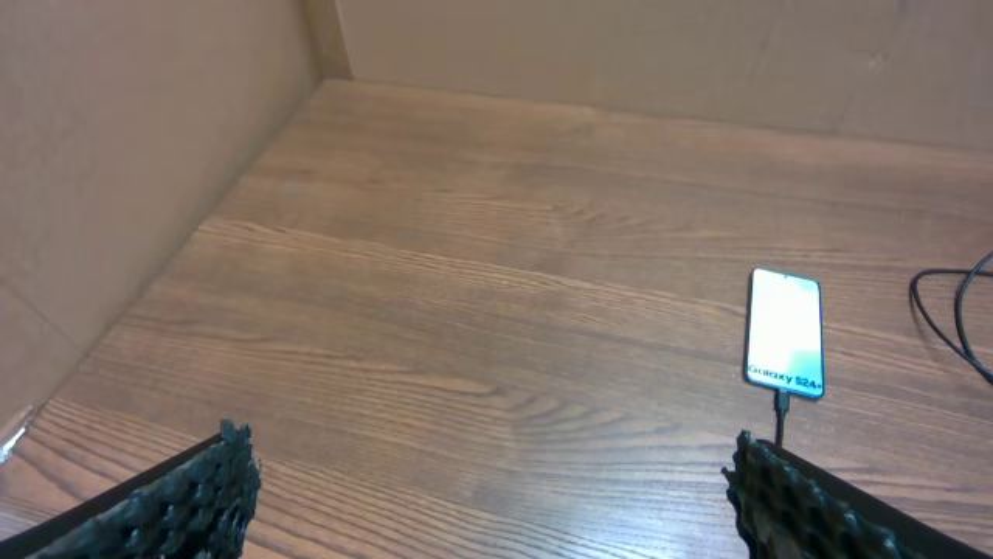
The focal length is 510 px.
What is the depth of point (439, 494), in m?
0.458
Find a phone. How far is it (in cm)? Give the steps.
Position in the image: (784, 357)
Endpoints: (748, 331), (821, 335)
Apparent span = sqrt((821 - 748)**2 + (335 - 331)**2) = 73 px
Physical span ~ 7.8 cm
Depth = focal length * physical span / apparent span = 510 * 7.8 / 73 = 54.5 cm
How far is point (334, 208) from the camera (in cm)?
69.8
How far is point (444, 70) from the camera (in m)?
0.859
